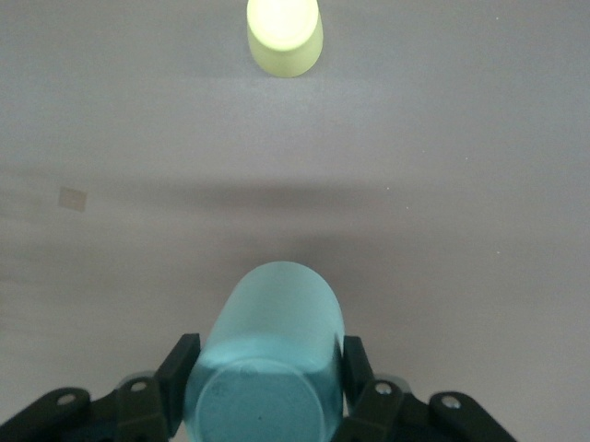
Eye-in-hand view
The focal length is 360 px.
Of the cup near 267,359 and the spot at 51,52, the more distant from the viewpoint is the spot at 51,52.
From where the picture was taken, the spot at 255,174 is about 39 cm away.
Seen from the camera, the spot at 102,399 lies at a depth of 11 cm.
